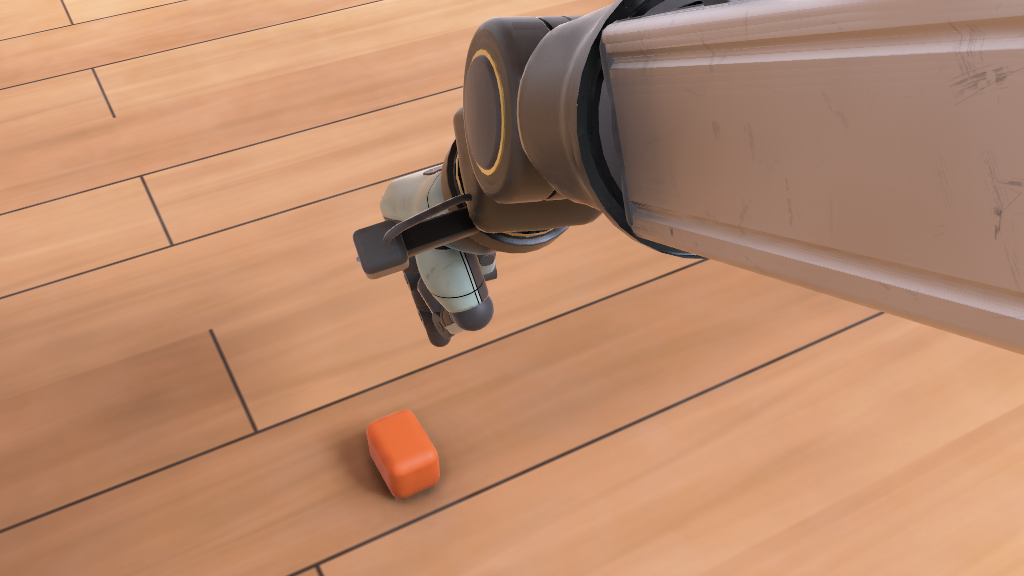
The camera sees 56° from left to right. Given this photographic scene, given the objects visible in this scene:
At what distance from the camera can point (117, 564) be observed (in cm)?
60.2

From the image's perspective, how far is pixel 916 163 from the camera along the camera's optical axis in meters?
0.161

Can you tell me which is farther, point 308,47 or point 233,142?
point 308,47

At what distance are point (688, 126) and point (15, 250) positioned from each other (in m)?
0.767

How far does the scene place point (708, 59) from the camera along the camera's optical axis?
0.705 feet

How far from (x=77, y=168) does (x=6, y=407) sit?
0.309m

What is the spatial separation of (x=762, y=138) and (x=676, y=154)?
0.039 m

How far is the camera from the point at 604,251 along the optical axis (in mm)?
828

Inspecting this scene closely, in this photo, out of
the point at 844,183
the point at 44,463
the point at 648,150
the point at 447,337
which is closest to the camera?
the point at 844,183

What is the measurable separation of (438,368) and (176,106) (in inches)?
18.98

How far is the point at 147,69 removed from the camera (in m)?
1.074

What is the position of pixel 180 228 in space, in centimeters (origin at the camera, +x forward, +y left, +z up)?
(85.7, 29.2, 5.2)

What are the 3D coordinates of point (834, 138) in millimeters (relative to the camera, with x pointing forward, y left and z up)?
(179, -60, 28)

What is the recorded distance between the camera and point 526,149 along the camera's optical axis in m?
0.326

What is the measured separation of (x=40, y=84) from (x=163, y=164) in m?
0.235

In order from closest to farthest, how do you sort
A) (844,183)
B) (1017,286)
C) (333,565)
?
(1017,286)
(844,183)
(333,565)

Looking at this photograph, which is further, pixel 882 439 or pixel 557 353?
pixel 557 353

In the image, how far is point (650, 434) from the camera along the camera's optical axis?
676mm

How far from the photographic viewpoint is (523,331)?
0.755 m

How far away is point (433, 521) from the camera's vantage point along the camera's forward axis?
623 mm

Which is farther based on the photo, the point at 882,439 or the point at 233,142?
the point at 233,142

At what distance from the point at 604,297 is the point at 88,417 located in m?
0.396

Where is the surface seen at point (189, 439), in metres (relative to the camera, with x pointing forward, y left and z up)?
(0.676, 0.225, -0.105)
